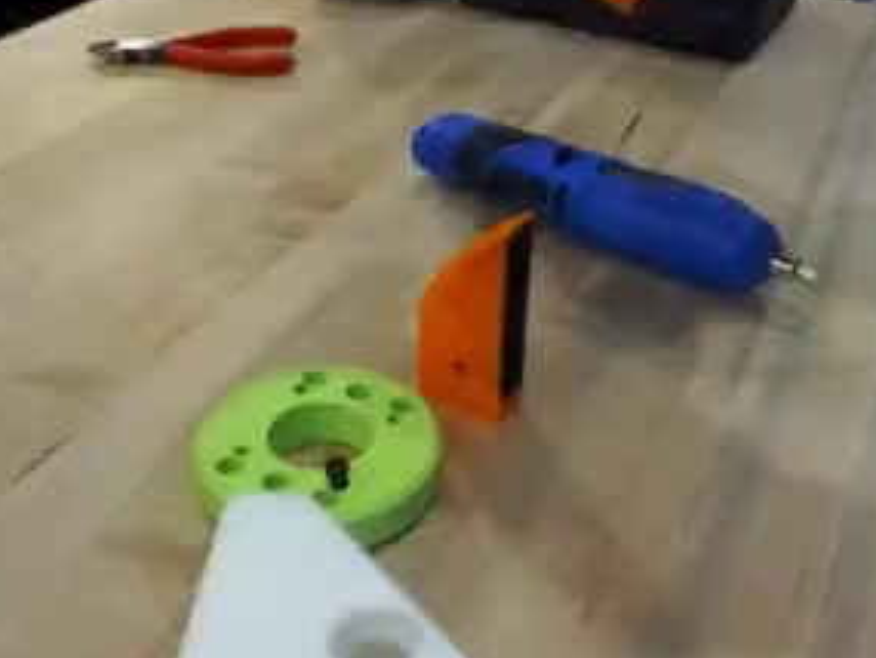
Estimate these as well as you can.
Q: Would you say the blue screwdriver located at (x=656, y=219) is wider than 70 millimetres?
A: no
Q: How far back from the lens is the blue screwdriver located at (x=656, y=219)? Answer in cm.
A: 52.5 centimetres
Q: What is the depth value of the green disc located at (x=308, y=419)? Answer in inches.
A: 16.7 inches
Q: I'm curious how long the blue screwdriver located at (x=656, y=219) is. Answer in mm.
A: 219 millimetres
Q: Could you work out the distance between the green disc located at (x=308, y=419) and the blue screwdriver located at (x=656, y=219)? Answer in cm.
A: 19.8 centimetres
